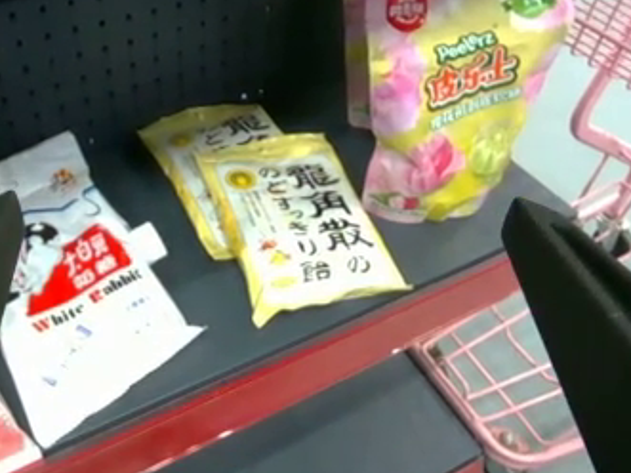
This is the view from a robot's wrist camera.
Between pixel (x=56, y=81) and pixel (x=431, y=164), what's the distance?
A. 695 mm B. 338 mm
B
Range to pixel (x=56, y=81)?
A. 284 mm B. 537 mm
B
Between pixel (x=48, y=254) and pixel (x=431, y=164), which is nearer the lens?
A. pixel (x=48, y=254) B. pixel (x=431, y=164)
A
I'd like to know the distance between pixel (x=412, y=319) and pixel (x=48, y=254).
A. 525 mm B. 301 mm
B
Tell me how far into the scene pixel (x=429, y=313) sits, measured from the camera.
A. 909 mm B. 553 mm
B
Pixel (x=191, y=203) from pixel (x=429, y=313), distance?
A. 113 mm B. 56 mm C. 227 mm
C
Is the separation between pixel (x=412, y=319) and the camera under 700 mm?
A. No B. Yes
B
